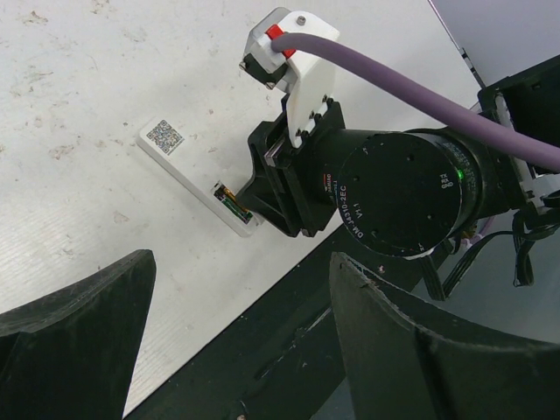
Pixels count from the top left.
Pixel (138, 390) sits 32.2 cm from the camera.
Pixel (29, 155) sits 31.8 cm from the camera.
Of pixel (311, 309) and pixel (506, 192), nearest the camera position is pixel (506, 192).
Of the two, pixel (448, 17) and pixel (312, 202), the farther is pixel (448, 17).
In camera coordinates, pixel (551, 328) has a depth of 63.4 cm.
